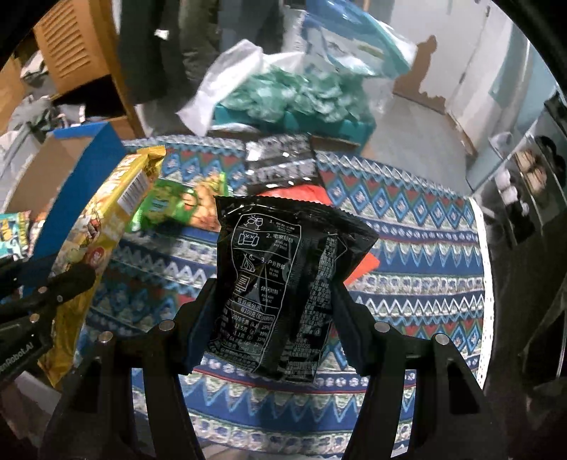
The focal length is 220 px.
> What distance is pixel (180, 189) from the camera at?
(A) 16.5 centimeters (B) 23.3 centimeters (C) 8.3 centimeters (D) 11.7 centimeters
B
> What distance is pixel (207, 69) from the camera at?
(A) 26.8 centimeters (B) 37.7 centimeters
B
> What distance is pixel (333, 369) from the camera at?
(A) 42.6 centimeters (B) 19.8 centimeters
B
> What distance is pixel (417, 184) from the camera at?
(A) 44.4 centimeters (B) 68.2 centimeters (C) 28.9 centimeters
C
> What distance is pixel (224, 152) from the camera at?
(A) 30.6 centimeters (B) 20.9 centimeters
A
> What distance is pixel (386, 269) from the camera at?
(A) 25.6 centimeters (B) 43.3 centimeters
A
